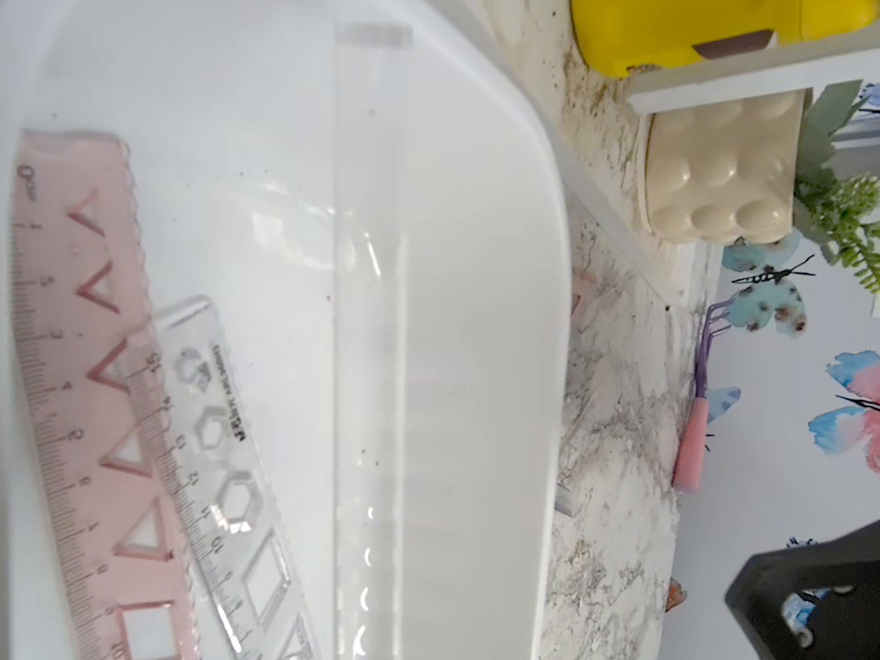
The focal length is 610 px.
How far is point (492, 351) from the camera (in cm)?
19.1
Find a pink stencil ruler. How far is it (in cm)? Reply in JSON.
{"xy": [81, 305], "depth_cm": 12.8}
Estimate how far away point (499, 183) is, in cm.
16.4
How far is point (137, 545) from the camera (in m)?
0.145
